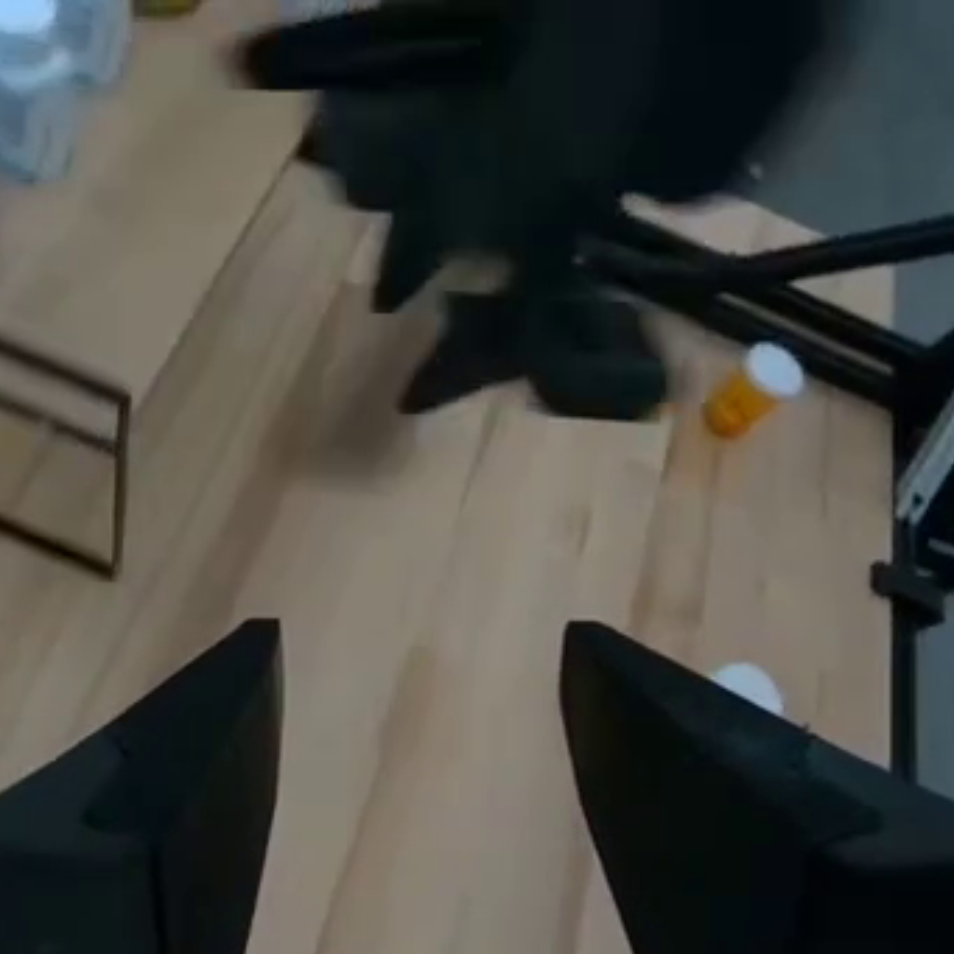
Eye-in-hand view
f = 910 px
In the image from the wrist camera, what shift lines the gripper up on the white bottle at <26, 96>?
[a] left: 16.7 centimetres, down: 9.5 centimetres [b] right: 16.7 centimetres, down: 9.5 centimetres [c] left: 16.7 centimetres, up: 9.5 centimetres [d] right: 16.7 centimetres, up: 9.5 centimetres
Answer:
c
Given the gripper's current pointing direction, how far ahead of the fingertips is the white bottle at <26, 96>?
[a] 64.5 centimetres [b] 37.2 centimetres
Answer:
b
